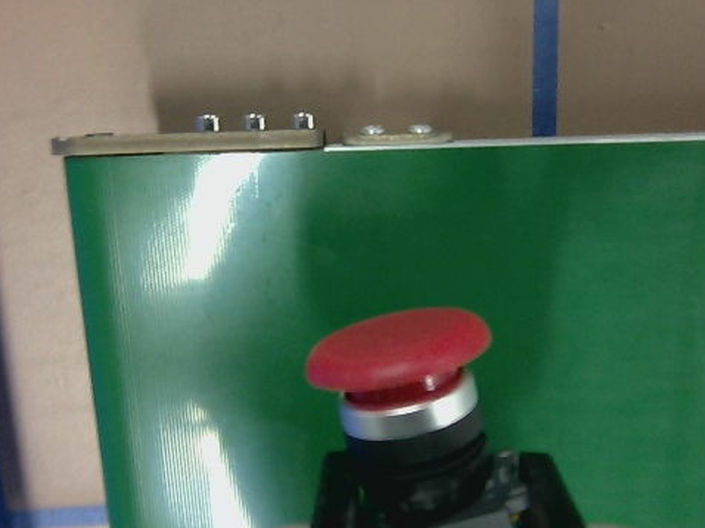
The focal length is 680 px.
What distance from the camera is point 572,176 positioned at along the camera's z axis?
0.660 ft

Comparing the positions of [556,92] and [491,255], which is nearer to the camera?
[491,255]

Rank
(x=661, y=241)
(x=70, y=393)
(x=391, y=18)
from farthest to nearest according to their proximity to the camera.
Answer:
(x=70, y=393) > (x=391, y=18) > (x=661, y=241)

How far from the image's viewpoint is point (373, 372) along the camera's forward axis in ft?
0.474

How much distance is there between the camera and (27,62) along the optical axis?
25.8 cm

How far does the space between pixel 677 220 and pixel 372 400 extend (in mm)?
119

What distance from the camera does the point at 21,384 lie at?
29.1cm

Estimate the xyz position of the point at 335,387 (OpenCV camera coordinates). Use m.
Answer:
(-0.004, 0.027, 0.151)

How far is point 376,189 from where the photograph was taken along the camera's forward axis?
20.4cm

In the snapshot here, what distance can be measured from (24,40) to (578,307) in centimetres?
21.9

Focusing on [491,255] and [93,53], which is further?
[93,53]

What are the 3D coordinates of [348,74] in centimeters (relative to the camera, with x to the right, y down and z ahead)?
(-0.1, -7.2, 25.6)

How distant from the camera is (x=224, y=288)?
0.692 feet

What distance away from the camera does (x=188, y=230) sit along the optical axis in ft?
0.680

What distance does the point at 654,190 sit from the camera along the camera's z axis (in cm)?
20.2

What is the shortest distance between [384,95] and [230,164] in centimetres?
8.0

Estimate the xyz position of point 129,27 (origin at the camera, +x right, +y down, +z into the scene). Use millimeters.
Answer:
(-82, -87, 254)

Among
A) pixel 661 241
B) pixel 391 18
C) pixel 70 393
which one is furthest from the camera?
pixel 70 393

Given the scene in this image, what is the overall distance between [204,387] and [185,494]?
3.7 cm

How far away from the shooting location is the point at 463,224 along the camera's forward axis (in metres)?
0.206

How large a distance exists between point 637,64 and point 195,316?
185 mm

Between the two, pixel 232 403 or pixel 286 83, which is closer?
pixel 232 403

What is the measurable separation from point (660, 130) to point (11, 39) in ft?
0.810
